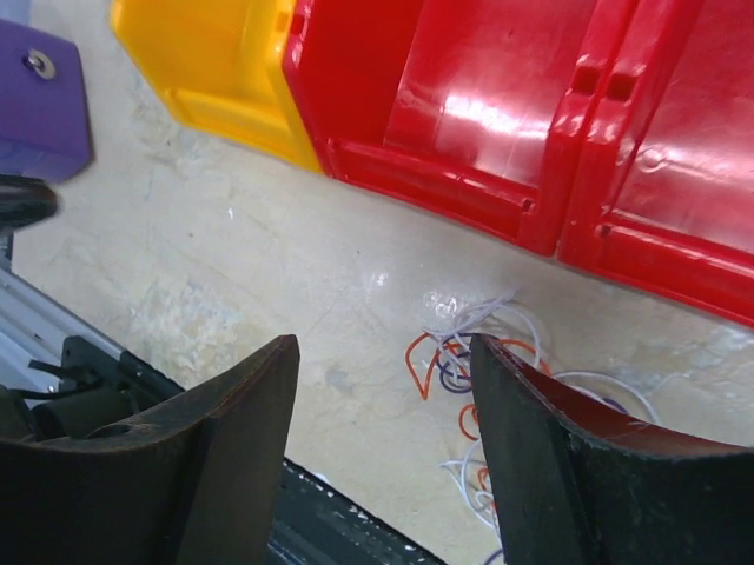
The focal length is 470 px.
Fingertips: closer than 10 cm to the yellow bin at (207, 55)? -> No
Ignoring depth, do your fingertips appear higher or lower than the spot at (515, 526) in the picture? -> In the picture, the fingertips appear higher than the spot at (515, 526).
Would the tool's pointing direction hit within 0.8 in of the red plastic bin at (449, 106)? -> No
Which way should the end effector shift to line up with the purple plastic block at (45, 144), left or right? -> Left, that's it.
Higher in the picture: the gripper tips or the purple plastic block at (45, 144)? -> In the picture, the purple plastic block at (45, 144) appears higher than the gripper tips.
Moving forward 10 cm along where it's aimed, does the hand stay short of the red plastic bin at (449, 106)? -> Yes
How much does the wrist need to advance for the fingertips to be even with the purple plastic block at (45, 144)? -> Looks like 22.7 cm.
